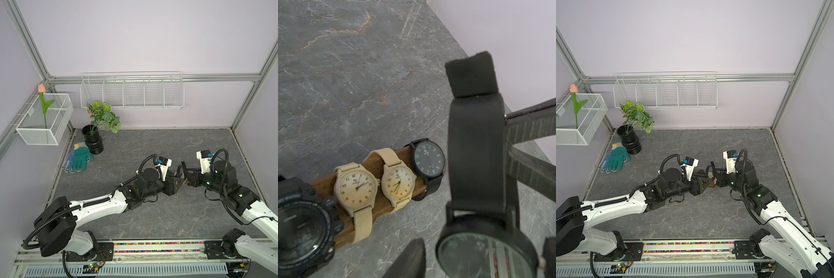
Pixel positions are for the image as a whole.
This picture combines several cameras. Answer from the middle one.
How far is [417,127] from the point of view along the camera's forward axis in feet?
1.266

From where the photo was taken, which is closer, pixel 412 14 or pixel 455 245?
pixel 455 245

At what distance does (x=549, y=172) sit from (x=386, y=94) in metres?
0.339

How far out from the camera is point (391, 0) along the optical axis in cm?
56.0

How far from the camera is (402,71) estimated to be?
1.454 feet

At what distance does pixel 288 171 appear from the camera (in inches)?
11.33

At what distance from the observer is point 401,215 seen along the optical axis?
0.990ft

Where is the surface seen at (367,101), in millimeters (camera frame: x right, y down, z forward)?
(-71, -56, 374)

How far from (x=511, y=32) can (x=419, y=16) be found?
24.3cm

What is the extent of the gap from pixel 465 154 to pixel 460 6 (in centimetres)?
64.8

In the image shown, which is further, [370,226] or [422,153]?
[422,153]

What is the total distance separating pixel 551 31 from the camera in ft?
1.441

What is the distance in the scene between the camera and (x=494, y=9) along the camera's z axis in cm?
53.0

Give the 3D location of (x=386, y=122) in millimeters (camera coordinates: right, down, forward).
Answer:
(-43, -25, 368)

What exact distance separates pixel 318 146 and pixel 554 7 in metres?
0.526

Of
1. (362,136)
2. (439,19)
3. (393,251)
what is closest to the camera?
(393,251)

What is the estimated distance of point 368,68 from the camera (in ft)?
1.352
